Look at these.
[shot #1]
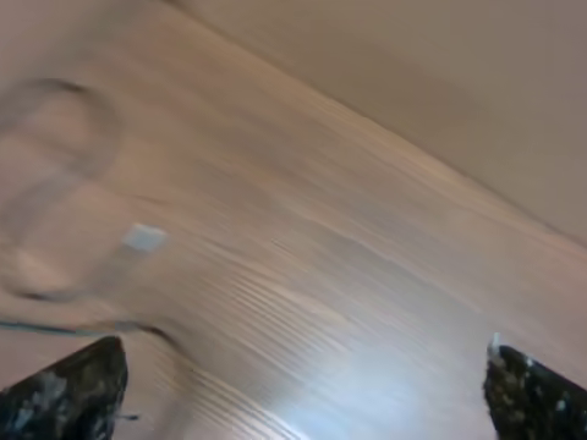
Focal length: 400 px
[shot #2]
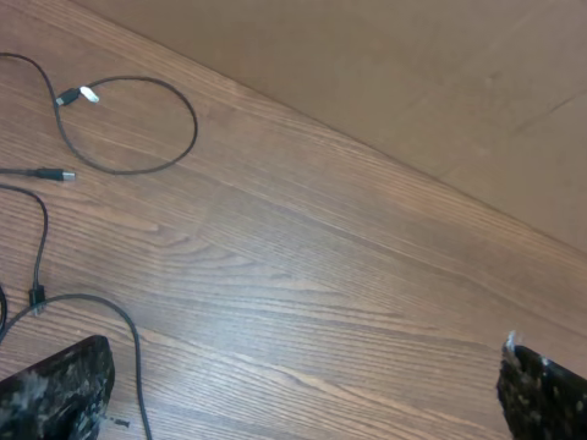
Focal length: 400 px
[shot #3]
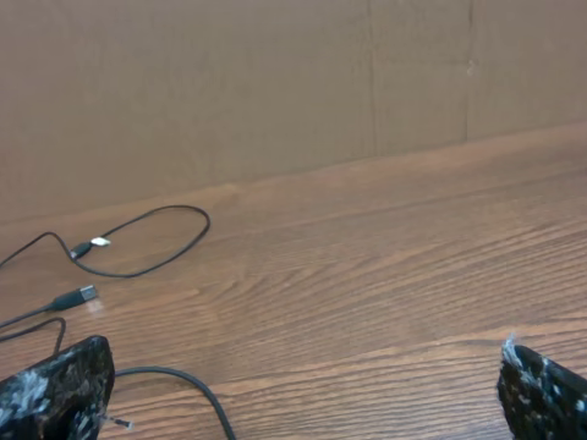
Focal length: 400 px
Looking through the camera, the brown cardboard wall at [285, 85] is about 56.6 cm away.
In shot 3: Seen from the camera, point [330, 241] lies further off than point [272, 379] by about 14.5 cm.
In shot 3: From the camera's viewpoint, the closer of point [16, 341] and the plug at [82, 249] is point [16, 341].
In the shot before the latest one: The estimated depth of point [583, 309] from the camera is 74.4 cm.
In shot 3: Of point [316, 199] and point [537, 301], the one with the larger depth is point [316, 199].
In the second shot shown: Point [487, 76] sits 47.9 cm from the camera.
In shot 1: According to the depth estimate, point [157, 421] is 38.6 cm from the camera.
